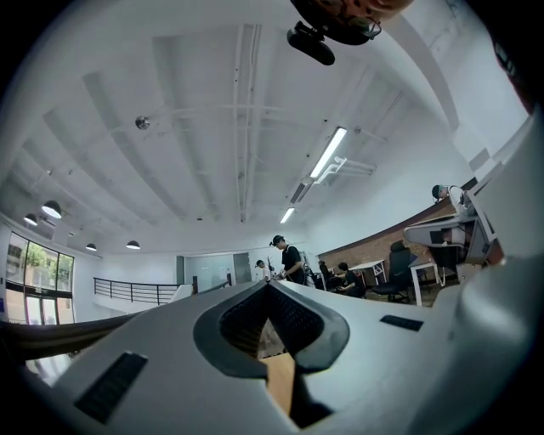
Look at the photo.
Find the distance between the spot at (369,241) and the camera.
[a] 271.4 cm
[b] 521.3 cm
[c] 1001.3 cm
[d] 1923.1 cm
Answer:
a
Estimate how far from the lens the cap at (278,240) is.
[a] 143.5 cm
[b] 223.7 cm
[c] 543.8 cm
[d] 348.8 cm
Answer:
b
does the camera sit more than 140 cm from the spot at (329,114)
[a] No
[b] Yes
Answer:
b
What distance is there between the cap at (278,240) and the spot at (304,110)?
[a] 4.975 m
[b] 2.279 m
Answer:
b
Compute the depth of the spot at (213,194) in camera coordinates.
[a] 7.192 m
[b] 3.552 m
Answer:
b
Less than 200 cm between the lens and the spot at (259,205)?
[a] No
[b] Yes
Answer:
a
